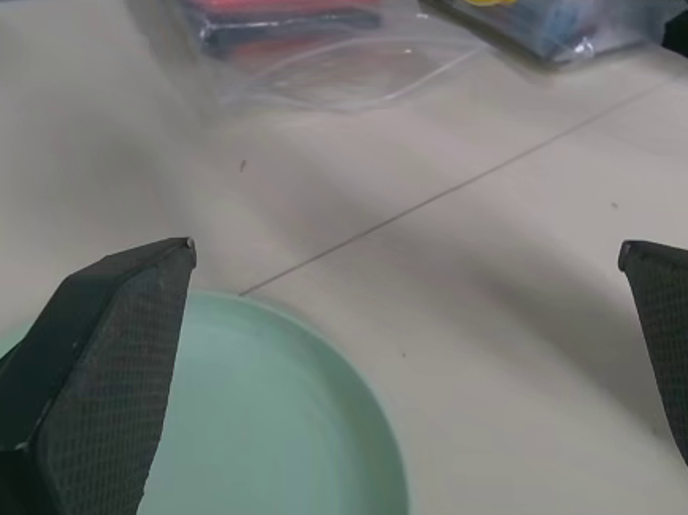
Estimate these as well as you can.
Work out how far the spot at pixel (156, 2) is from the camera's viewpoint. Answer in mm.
549

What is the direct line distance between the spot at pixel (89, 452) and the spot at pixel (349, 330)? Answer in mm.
258

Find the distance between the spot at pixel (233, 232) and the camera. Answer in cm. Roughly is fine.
36

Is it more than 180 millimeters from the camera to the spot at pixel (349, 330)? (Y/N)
Y

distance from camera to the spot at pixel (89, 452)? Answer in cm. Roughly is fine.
7

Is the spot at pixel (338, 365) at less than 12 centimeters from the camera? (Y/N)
N

